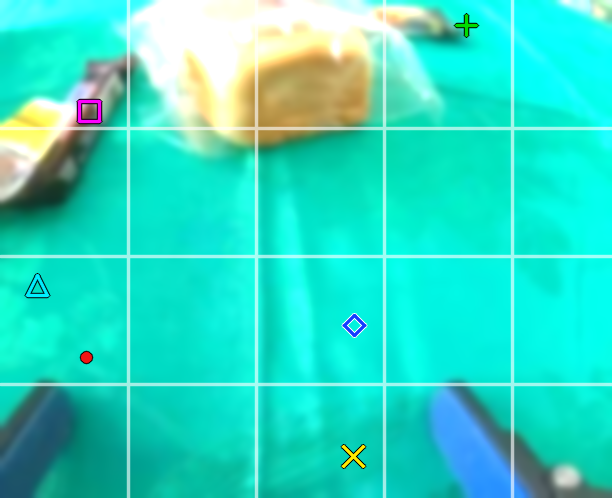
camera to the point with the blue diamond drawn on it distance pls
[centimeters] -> Along the camera's viewing axis, the point with the blue diamond drawn on it is 12.5 centimetres out.
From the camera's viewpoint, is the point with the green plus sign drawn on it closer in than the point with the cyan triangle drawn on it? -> Nope.
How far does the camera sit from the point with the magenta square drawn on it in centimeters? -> The range from the camera to the point with the magenta square drawn on it is 15.7 centimetres.
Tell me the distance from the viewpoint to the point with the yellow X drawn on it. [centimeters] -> The camera depth at the point with the yellow X drawn on it is 10.1 centimetres.
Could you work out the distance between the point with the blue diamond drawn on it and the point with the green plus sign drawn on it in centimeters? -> Measured in 3D, the distance from the point with the blue diamond drawn on it to the point with the green plus sign drawn on it is 30.2 centimetres.
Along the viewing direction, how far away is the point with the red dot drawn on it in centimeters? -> Measured from the camera, the point with the red dot drawn on it is 10.8 centimetres away.
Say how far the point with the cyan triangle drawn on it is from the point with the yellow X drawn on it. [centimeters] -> Measured in 3D, the distance from the point with the cyan triangle drawn on it to the point with the yellow X drawn on it is 11.2 centimetres.
